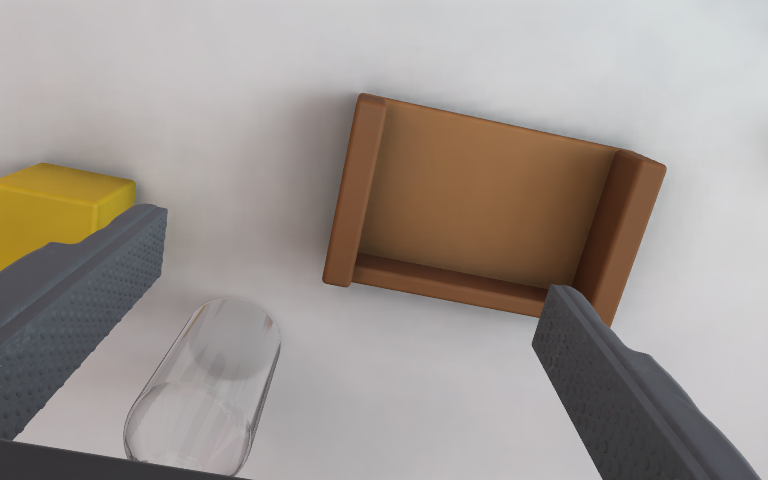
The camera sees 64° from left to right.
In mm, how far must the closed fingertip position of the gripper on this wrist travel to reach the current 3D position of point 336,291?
85

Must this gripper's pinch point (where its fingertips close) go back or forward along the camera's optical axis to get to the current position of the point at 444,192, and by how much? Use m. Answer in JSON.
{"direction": "forward", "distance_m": 0.061}

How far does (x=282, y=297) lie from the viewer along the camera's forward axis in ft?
0.956

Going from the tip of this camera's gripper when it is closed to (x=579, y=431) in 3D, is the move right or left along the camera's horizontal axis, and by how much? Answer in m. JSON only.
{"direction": "right", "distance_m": 0.062}

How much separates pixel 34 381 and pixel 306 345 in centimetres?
18.0

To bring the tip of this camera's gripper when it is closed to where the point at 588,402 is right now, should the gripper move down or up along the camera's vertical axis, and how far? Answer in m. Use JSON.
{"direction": "down", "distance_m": 0.030}

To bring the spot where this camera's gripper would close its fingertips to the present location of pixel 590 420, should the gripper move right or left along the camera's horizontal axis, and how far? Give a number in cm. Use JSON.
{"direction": "right", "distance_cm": 6.3}

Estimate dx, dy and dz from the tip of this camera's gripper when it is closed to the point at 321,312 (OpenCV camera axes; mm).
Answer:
(-21, 21, 87)

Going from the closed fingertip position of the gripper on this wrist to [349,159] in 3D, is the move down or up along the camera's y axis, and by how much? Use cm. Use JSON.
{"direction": "up", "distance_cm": 4.4}

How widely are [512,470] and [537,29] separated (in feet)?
0.721

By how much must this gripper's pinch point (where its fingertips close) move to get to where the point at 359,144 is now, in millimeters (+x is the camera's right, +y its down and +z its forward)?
(0, -50, 27)

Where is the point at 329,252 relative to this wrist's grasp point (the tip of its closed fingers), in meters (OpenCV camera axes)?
(-0.013, -0.008, 0.041)

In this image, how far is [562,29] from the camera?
0.841ft

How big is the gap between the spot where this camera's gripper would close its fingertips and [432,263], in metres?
0.078

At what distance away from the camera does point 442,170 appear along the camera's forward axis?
0.266 meters

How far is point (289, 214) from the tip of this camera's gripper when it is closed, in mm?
83

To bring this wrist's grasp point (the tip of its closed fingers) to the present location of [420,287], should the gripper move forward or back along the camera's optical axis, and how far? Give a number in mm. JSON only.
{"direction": "forward", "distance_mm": 53}

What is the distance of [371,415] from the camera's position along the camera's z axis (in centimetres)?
31.2

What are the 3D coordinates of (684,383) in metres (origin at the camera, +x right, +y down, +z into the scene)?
(0.151, 0.072, 0.309)

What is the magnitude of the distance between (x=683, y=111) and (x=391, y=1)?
13.5 centimetres
